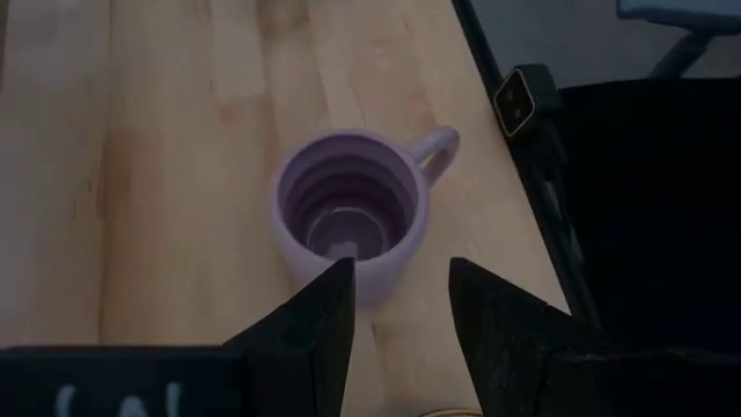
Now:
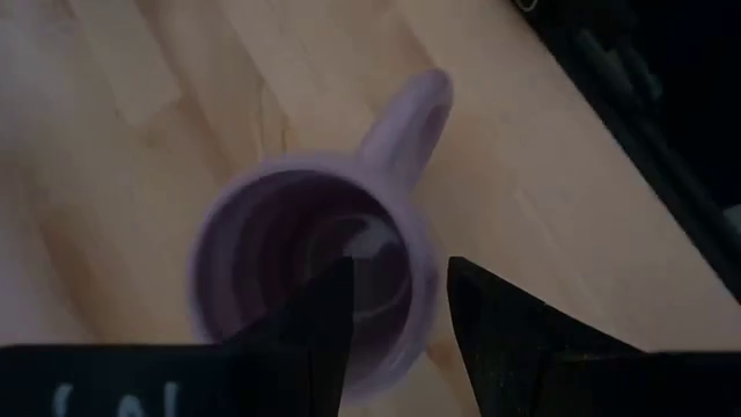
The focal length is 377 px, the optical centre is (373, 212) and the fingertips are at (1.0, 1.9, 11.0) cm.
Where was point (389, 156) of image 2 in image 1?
[422, 156]
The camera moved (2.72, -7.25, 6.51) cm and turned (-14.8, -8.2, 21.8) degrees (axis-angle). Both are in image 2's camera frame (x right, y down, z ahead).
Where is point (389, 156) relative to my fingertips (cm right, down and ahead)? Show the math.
Match in image 1: (422, 156)
Lens distortion: small
With the camera's turn undone = (422, 156) rotated by (14.8, 8.2, -21.8) degrees = (437, 22)
Parallax in y = 22 - 156 = -134 px
Pixels from centre = 22 - 212 = -190 px
Depth = (focal length * move down - pixels from centre * move ahead) / parallax = (377 * (-7.25) - (-190) * 6.51) / (-134) = (-2733.25 - (-1236.9)) / (-134) = -1496.35 / (-134) = 11.2 cm
Right of the camera = (x - centre x) * depth / focal length = (389 - 373) * 11.2 / 377 = 0.5 cm
Down from the camera = (y - centre y) * depth / focal length = (156 - 212) * 11.2 / 377 = -1.7 cm
Offset = (right, down, depth) - fingertips = (0.5, -1.7, 11.2) - (1.0, 1.9, 11.0) = (-0.5, -3.6, 0.2) cm
Between the fingers? no
